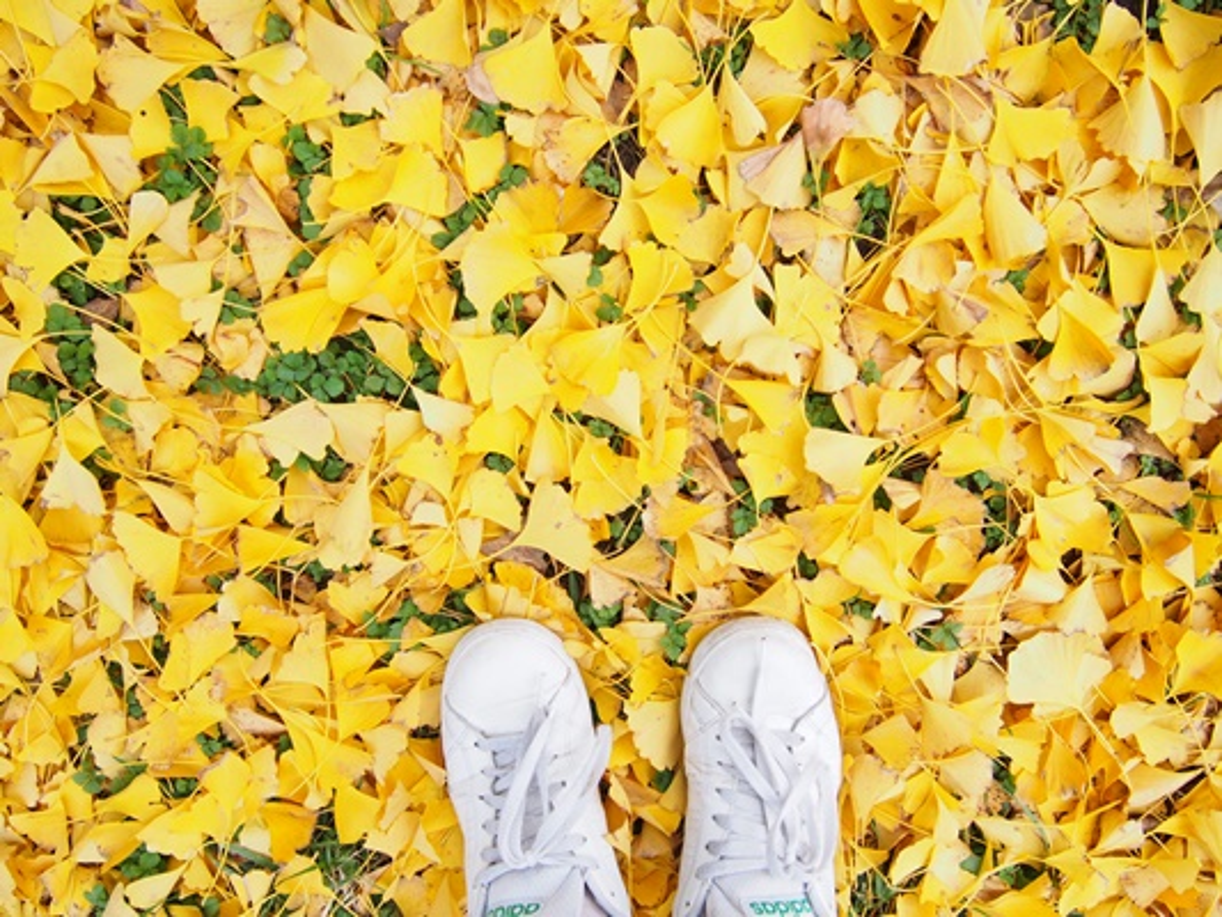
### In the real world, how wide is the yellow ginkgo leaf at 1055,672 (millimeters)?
65

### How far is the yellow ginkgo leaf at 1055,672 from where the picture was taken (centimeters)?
96.1

